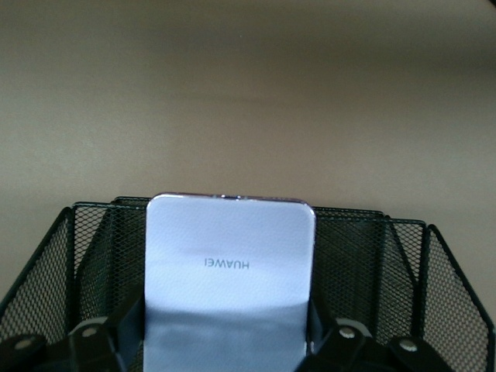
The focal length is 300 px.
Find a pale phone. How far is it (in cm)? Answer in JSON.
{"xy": [228, 259], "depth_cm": 13.1}
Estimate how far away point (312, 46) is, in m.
0.270
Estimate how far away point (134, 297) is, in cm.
13.7
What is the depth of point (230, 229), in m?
0.130
